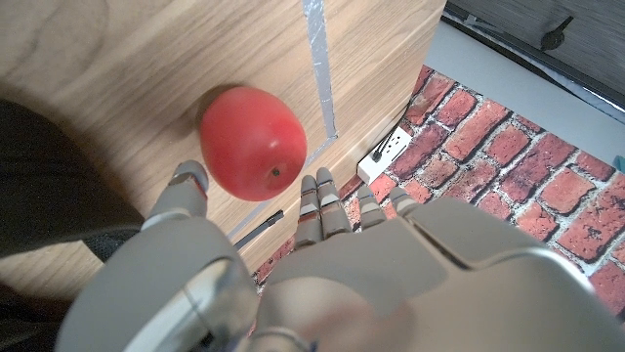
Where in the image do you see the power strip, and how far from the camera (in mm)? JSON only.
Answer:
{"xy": [385, 152], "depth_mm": 517}

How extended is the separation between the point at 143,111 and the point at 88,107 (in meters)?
0.024

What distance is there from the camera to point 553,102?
3.771 feet

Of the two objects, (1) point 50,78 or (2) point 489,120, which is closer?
(1) point 50,78

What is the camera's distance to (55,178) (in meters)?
0.089

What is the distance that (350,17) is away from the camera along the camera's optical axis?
0.197m

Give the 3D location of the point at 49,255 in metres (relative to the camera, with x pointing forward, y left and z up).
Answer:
(0.159, 0.188, -0.050)

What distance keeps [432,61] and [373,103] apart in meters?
1.363

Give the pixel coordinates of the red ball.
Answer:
(248, 142)

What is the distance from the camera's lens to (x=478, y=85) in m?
1.273

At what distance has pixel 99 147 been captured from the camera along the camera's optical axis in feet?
0.433

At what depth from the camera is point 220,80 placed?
0.155 m

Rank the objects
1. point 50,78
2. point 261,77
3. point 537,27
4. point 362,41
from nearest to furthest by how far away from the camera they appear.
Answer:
point 50,78 < point 261,77 < point 362,41 < point 537,27

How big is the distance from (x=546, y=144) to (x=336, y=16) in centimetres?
58.7

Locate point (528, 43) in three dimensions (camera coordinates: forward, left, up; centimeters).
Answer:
(114.2, -116.1, 66.4)

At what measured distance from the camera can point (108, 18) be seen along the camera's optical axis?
9.9cm

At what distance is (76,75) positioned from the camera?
105mm

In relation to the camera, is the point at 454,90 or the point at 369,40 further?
the point at 454,90

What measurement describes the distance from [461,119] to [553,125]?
1.052 m
